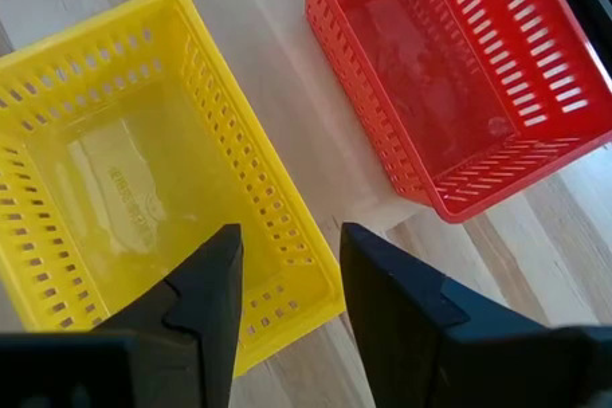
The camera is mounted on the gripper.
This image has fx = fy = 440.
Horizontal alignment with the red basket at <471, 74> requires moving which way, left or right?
right
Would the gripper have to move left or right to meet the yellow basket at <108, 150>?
left
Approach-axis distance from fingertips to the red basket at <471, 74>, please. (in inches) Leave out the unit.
6.8
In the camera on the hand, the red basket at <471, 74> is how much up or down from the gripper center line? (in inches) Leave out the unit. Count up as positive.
0.6
